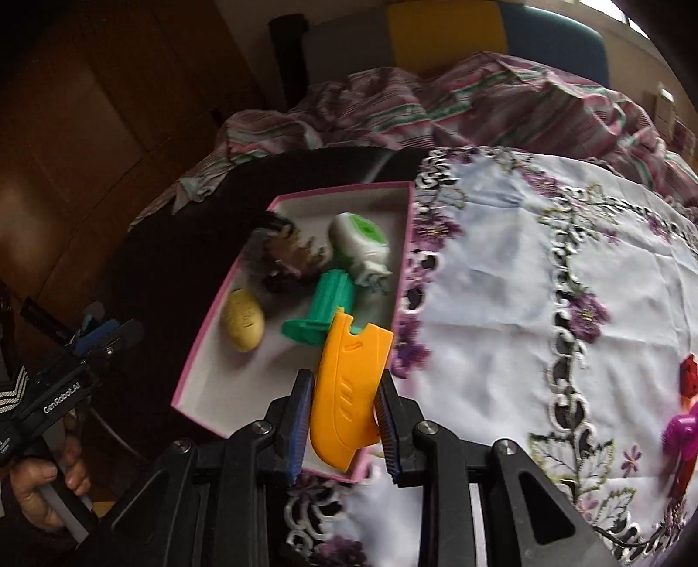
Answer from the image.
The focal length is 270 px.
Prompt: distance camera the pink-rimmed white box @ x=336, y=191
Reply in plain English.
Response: Depth: 12.5 inches.

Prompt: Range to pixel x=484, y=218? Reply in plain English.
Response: I'd say 10.4 inches.

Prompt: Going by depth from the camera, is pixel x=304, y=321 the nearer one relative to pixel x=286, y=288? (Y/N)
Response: Y

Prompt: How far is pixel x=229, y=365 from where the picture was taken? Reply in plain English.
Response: It's about 9.8 inches away.

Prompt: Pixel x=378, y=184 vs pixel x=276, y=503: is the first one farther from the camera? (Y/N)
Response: Y

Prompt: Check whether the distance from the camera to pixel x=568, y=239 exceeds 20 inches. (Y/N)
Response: N

